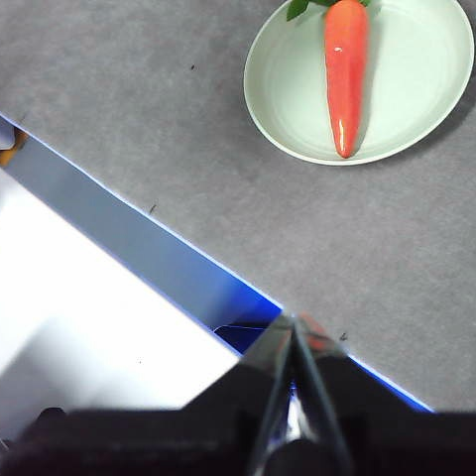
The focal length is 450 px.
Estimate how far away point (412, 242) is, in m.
0.354
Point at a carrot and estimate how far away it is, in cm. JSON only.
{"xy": [347, 17], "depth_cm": 38.4}
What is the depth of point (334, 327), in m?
0.350
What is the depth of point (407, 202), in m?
0.365
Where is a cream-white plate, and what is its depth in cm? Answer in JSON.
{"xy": [421, 39], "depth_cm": 40.0}
